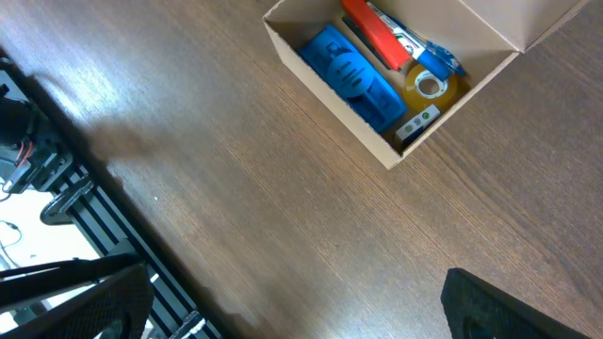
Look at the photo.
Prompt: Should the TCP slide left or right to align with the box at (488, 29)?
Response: right

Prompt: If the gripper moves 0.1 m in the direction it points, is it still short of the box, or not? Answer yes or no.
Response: yes

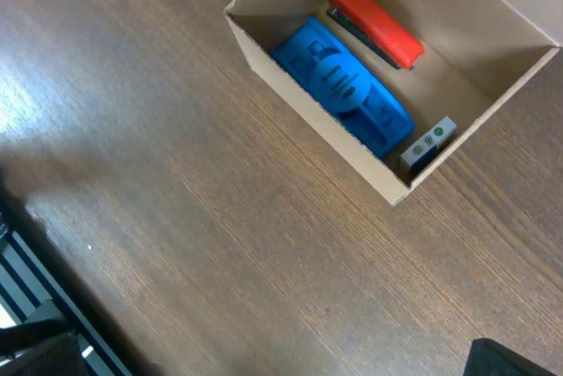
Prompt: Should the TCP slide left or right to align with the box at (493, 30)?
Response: right

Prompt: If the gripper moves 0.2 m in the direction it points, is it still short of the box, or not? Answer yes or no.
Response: yes

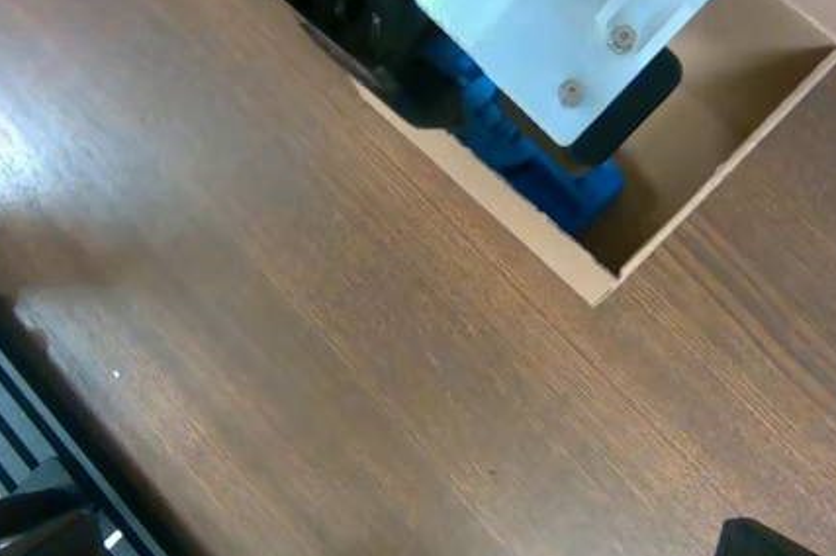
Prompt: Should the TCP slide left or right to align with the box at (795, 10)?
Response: right

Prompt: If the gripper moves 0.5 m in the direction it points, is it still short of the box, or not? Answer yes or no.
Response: no

